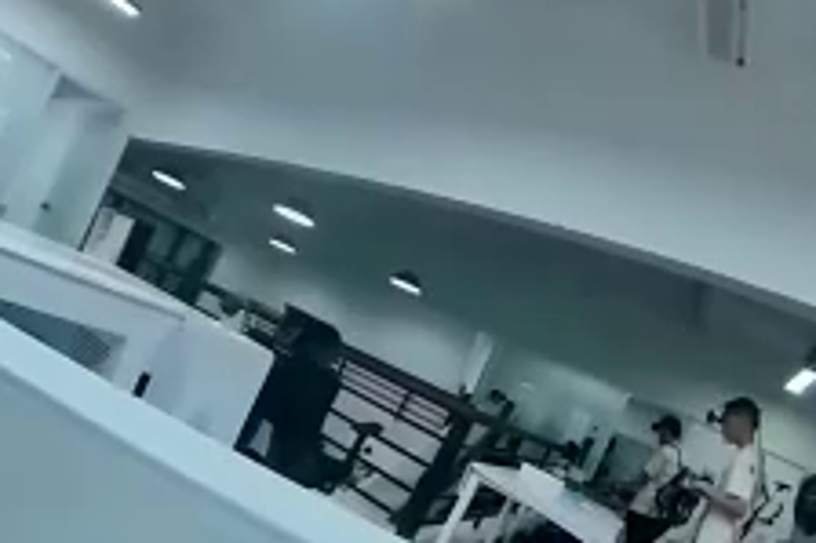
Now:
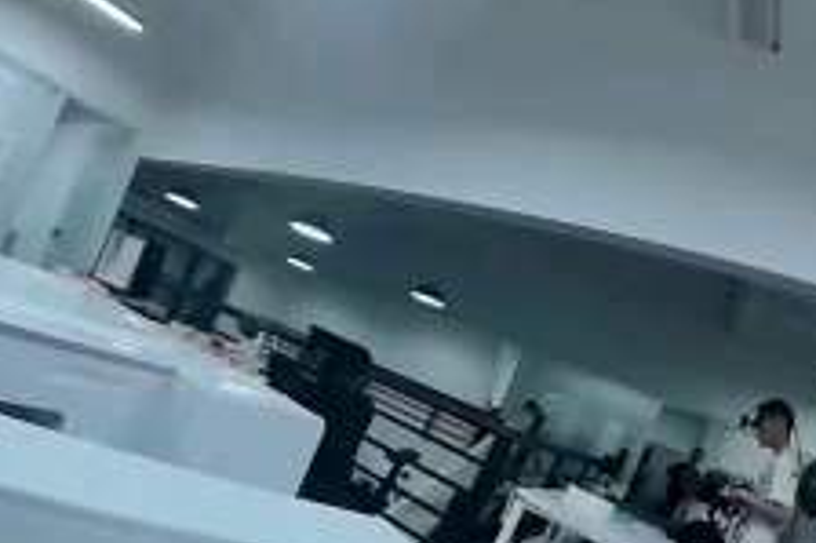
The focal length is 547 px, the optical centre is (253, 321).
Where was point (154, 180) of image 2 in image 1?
[143, 159]
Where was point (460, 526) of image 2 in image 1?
[424, 500]
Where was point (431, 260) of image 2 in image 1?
[410, 249]
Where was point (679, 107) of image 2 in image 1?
[645, 116]
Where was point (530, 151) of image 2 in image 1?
[502, 151]
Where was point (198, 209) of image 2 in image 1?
[185, 189]
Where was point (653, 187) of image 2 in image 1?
[616, 191]
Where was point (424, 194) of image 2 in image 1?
[401, 188]
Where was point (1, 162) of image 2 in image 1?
out of view
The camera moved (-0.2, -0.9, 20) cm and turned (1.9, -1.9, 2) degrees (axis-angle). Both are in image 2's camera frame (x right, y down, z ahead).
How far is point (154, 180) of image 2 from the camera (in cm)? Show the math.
Same point in image 1: (143, 159)
Lens distortion: small
With the camera's turn undone = (143, 159) rotated by (-1.9, 1.9, -2) degrees = (157, 183)
Shift in x = 157 - 154 = 3 px, too small to triangulate
Depth ~ 526.9 cm
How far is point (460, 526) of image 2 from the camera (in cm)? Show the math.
Same point in image 1: (424, 500)
Lens distortion: too large to triangulate
Depth ~ 282.2 cm
